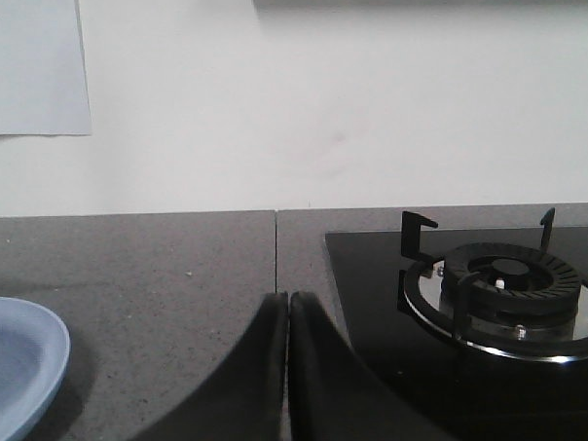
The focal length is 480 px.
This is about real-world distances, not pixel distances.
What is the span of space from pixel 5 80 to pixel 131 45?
0.528 ft

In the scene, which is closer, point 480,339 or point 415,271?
point 480,339

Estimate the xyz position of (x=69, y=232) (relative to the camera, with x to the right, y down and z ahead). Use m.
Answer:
(-0.287, 0.015, 0.620)

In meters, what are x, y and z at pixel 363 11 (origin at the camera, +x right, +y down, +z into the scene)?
(0.090, -0.271, 0.619)

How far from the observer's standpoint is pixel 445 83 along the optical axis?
2.162 ft

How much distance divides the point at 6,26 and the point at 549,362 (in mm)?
664

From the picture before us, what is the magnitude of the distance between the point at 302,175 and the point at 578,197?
418mm

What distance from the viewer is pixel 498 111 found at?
0.680 metres

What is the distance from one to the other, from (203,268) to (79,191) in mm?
277

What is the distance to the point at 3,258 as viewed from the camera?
0.556m

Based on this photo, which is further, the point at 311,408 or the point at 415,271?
the point at 415,271

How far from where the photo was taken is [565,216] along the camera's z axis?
0.648 meters

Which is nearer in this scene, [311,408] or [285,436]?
[311,408]

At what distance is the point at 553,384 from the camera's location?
334 millimetres

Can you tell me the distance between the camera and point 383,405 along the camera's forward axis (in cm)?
7.2

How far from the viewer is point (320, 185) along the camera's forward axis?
0.705 m

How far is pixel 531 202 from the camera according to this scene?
70.1 cm

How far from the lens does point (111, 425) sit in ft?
0.999

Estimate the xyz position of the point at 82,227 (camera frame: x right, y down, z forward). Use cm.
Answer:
(-27.8, 0.9, 63.6)

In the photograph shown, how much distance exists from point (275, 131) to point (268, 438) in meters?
0.626

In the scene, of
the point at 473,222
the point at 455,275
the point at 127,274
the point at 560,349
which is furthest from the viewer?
the point at 473,222

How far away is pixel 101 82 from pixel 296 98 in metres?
0.254

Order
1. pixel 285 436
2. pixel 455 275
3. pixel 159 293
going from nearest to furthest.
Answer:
pixel 285 436, pixel 455 275, pixel 159 293
